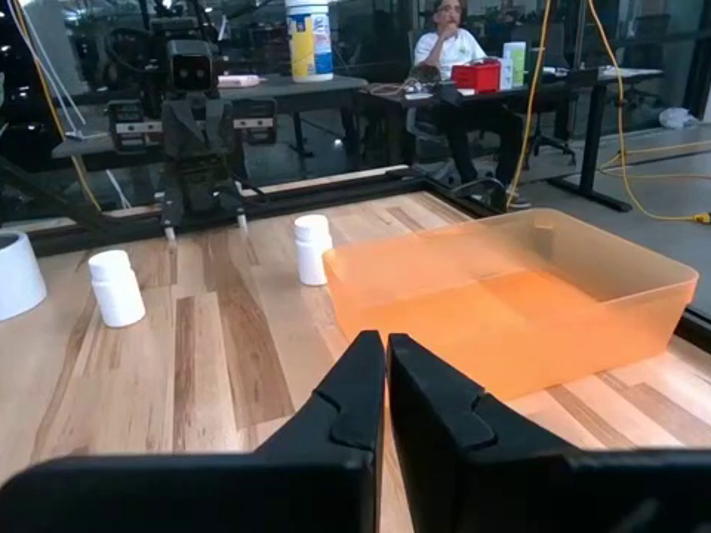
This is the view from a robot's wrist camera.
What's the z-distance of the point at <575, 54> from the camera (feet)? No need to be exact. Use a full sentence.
Judging by eye, the point at <575, 54> is 11 ft from the camera.
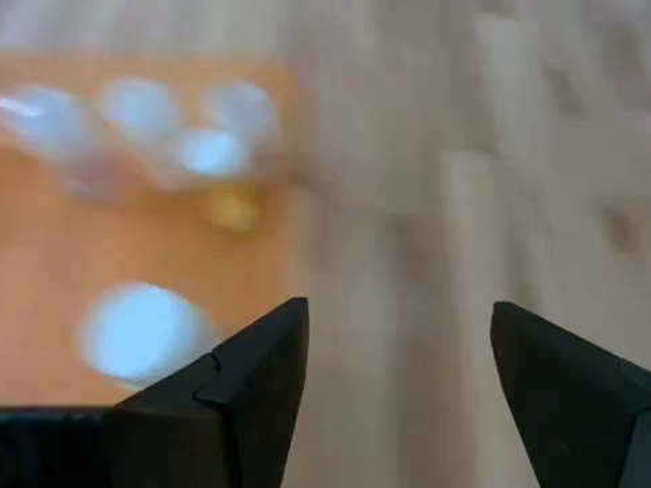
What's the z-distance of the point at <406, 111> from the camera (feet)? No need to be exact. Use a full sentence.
Judging by eye, the point at <406, 111> is 1 ft from the camera.
